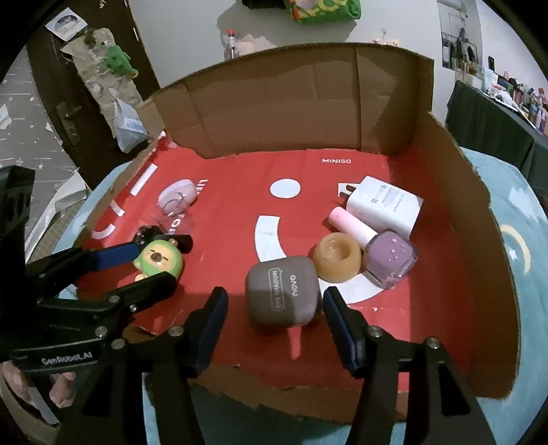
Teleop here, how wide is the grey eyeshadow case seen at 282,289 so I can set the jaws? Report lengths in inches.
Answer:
1.9 in wide.
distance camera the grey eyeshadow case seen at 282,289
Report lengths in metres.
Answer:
Roughly 0.133 m.
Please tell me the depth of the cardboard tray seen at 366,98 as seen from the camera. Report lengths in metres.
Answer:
Depth: 0.178 m.
